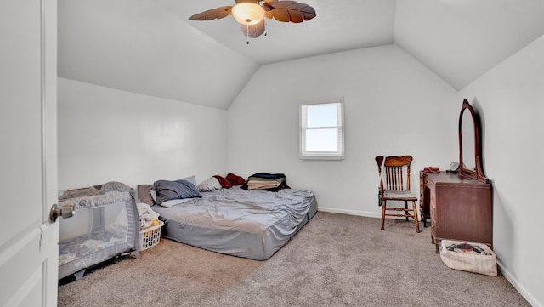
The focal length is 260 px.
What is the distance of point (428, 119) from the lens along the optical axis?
153 inches

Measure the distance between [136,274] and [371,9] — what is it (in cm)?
383

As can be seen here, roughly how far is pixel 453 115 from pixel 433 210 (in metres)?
1.62

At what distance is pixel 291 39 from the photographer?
12.8 feet

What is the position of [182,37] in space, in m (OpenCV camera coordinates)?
(-1.18, -1.52, 3.38)

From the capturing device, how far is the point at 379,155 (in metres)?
4.20

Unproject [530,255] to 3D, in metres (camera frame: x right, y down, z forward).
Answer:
(1.95, 0.77, 1.94)

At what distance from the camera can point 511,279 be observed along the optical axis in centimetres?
217

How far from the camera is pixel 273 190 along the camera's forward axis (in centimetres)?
454

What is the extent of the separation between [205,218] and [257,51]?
114 inches

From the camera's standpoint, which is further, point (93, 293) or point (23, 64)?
point (93, 293)

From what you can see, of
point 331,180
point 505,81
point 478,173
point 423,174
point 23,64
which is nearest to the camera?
point 23,64

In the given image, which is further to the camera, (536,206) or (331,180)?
(331,180)

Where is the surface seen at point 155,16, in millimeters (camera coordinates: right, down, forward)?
(-1306, -1541, 2889)

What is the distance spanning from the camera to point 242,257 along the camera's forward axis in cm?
274

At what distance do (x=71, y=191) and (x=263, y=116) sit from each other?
3.30 m

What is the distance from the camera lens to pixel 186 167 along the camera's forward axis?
459 centimetres

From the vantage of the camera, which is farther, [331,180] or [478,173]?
[331,180]

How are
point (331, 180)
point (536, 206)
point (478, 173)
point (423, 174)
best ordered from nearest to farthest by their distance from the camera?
1. point (536, 206)
2. point (478, 173)
3. point (423, 174)
4. point (331, 180)

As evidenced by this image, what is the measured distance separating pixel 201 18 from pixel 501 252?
11.5 feet

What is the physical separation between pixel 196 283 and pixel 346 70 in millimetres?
3879

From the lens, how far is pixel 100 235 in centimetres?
271

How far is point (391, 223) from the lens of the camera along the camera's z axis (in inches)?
152
